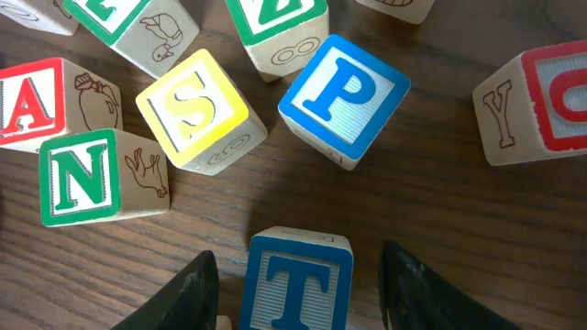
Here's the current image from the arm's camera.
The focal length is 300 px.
* **range the spot at (163, 205) to the red block @ (550, 92):** 13.3 cm
* **depth reading for the red block @ (550, 92):** 8.1 cm
* **measured distance the spot at (542, 234) to the spot at (25, 203):** 21.1 cm
